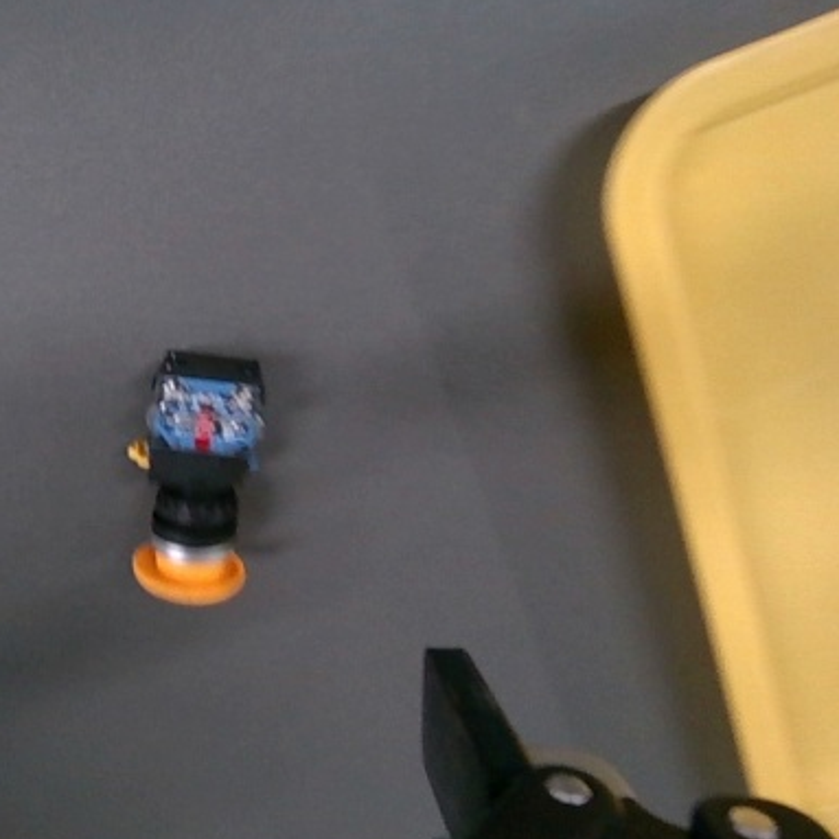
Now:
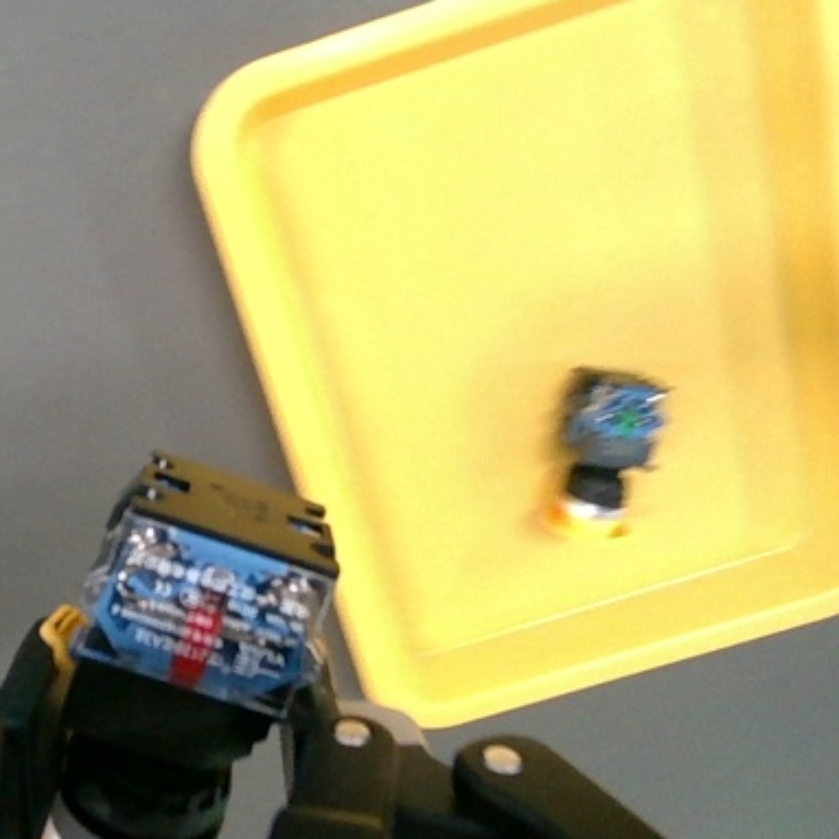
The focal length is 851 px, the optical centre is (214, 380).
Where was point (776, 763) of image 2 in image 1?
out of view
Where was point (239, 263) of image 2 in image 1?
[661, 346]
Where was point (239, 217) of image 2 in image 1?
[667, 283]
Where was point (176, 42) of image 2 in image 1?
[548, 41]
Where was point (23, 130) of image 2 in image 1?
[332, 174]
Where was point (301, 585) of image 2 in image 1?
moved
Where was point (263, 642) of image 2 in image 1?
moved
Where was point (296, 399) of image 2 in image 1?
[722, 521]
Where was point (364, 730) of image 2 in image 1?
on the gripper
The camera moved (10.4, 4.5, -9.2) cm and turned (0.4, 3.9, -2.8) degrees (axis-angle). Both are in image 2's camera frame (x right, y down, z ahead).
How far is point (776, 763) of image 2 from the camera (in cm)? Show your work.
In image 1: out of view, so can't triangulate
Depth by eye ≈ 47.9 cm
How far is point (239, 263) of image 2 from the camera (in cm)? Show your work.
In image 1: (661, 346)
Lens distortion: small
With the camera's turn undone = (661, 346) rotated by (-0.4, -3.9, 2.8) degrees = (590, 373)
Disparity in x = 590 − 239 = 351 px
Pixels from centre = 590 − 214 = 376 px
Depth = (focal length × move right − pixels from centre × move ahead) ÷ disparity = (851 × 10.4 − 376 × (-9.2)) ÷ 351 = (8850.4 − (-3459.2)) ÷ 351 = 12309.6 ÷ 351 = 35.1 cm
